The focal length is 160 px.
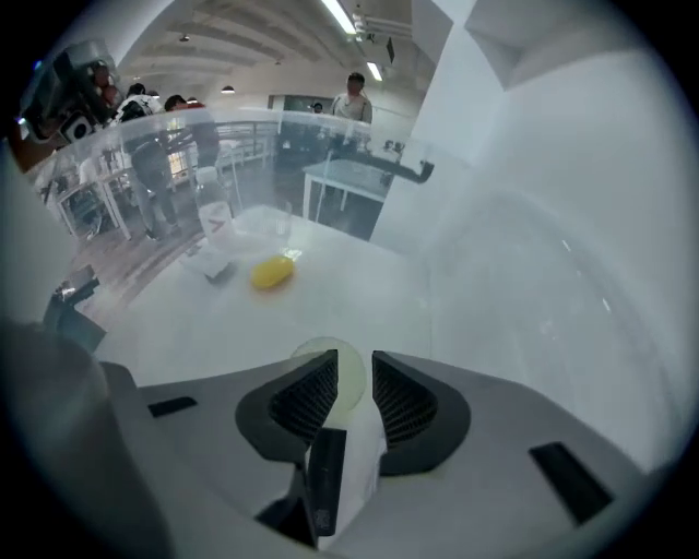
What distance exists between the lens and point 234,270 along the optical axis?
12.84 inches

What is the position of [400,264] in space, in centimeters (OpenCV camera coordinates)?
(14.8, -3.1, 49.0)

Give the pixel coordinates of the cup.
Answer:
[350,377]

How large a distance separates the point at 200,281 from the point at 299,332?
0.248 meters

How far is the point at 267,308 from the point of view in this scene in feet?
1.000

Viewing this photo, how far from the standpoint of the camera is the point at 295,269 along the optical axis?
0.378m

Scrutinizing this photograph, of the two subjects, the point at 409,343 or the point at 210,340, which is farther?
the point at 409,343

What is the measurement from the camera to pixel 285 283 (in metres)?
0.349

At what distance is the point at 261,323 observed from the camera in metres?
0.284

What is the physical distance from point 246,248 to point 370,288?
32.8 cm

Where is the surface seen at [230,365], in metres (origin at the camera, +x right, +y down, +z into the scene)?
(-0.203, 0.152, 0.222)

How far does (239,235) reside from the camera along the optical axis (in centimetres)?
38.7

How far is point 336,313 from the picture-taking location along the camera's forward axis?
343 millimetres

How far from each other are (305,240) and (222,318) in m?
0.278

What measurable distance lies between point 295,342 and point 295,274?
6.06 inches

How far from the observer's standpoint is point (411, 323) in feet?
1.232

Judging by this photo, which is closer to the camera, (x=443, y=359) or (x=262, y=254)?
(x=443, y=359)

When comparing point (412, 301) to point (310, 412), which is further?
point (412, 301)
